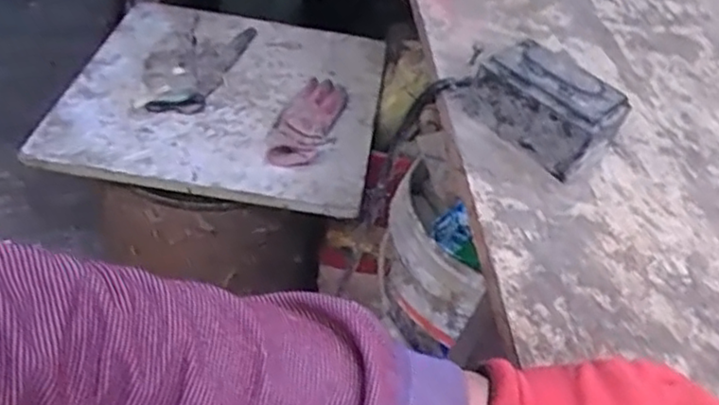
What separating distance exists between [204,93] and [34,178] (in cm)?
69.3

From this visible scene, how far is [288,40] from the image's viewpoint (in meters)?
1.17

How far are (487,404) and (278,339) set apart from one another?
0.12m

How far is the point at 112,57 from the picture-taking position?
1.03 metres

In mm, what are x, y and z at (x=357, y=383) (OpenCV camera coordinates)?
(-1, 88, 331)

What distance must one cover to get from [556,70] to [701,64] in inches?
10.97

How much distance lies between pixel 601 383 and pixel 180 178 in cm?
66.0

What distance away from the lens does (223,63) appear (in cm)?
107.2

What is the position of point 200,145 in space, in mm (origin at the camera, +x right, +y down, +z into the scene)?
(-222, -80, 951)

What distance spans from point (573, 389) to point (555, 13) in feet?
1.67

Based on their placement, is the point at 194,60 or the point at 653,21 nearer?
the point at 653,21

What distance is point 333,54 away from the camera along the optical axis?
47.11 inches

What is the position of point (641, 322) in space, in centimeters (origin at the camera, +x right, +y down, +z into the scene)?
(19.3, 8.2, 46.7)

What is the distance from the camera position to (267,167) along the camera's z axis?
37.82 inches

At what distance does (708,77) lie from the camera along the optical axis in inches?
28.00

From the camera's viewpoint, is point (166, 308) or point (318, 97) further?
point (318, 97)

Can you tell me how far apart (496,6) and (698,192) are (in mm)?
304

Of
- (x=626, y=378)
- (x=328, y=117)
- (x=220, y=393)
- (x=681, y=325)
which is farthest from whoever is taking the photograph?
(x=328, y=117)

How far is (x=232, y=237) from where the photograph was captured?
1030 millimetres

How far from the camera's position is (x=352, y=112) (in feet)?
3.56

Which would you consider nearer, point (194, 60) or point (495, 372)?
point (495, 372)

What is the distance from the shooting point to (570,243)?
0.50 metres

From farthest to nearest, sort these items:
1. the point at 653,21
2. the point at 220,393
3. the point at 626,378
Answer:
the point at 653,21, the point at 626,378, the point at 220,393
